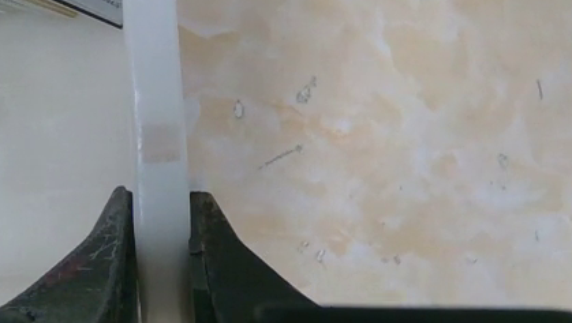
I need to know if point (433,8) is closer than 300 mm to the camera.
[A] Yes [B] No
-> [A] Yes
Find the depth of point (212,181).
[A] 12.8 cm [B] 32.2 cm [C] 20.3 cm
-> [C] 20.3 cm
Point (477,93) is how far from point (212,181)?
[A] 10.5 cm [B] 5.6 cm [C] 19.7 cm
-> [A] 10.5 cm
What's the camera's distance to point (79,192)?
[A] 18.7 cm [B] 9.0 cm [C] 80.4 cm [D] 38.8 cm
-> [A] 18.7 cm
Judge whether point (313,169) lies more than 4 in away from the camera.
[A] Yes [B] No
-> [A] Yes
